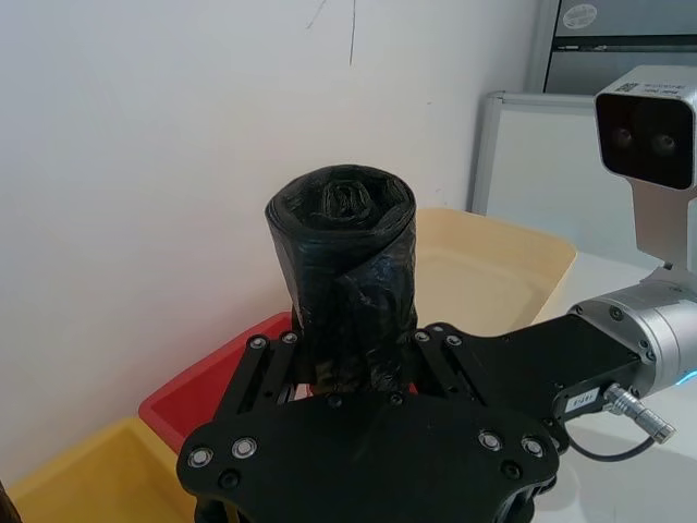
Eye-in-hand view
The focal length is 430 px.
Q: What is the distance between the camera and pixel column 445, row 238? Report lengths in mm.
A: ~717 millimetres.
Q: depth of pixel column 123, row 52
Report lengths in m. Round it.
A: ~0.33 metres.
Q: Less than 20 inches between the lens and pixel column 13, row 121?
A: Yes.
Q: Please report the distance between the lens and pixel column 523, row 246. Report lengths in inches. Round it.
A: ~25 inches.
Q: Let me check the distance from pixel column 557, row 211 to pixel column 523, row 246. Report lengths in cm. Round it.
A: ~25 centimetres.
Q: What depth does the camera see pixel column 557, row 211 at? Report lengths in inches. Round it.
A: ~33 inches.
